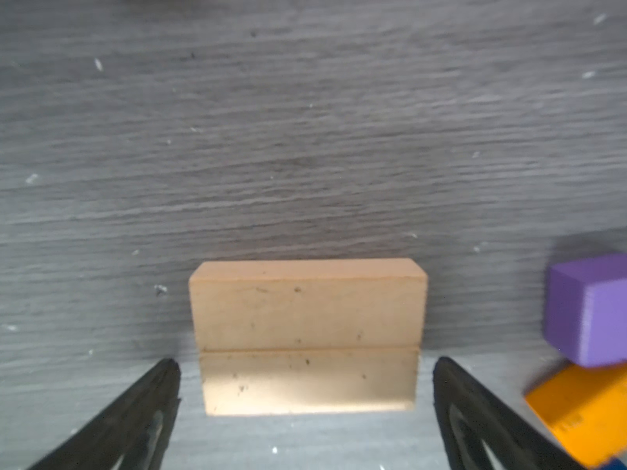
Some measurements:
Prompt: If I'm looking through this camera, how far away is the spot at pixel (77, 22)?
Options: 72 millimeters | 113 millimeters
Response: 72 millimeters

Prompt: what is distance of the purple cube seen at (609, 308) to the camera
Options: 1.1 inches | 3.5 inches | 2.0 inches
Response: 3.5 inches

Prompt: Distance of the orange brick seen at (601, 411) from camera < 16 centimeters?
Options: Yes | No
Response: Yes

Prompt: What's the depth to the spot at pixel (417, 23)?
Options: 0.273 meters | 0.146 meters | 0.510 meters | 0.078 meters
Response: 0.078 meters

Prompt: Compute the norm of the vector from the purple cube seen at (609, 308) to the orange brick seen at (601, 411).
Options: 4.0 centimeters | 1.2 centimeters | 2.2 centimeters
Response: 4.0 centimeters

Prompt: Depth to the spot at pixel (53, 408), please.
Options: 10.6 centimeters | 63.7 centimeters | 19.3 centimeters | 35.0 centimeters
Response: 10.6 centimeters

